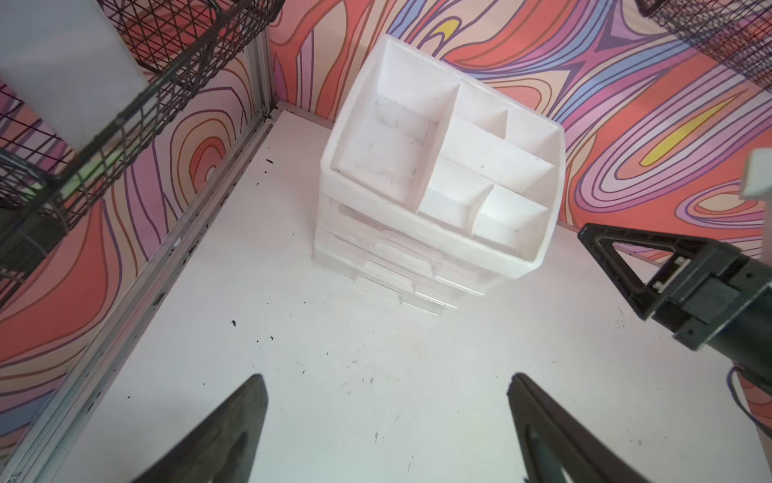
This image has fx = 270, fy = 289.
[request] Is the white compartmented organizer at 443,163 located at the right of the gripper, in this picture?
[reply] Yep.
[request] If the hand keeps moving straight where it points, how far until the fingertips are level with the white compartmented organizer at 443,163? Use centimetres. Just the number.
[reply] 20.9
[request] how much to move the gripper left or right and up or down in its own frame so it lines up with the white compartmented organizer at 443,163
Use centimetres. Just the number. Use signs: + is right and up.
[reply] (5.6, 2.8)
